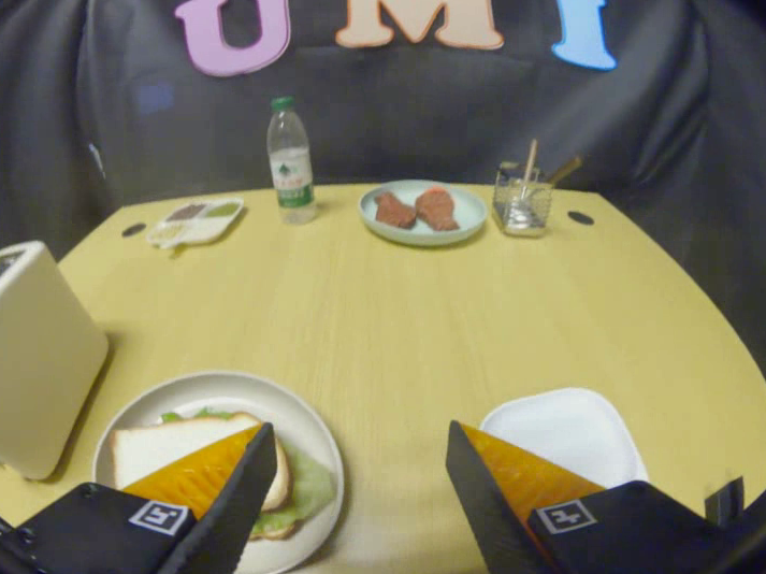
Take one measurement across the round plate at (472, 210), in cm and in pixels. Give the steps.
Real size ≈ 21.3 cm
Edge pixels: (359, 212), (487, 212)
Size in the image = 487 - 359 = 128 px
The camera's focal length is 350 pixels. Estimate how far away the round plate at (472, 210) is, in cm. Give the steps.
Depth = focal length · real size / size in the image = 350 · 21.3 / 128 = 58.2 cm
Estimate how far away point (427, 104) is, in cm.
67.6
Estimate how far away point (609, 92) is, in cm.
56.6
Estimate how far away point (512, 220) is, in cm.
51.6
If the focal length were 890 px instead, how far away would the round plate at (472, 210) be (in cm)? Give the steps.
Depth = focal length · real size / size in the image = 890 · 21.3 / 128 = 148.1 cm
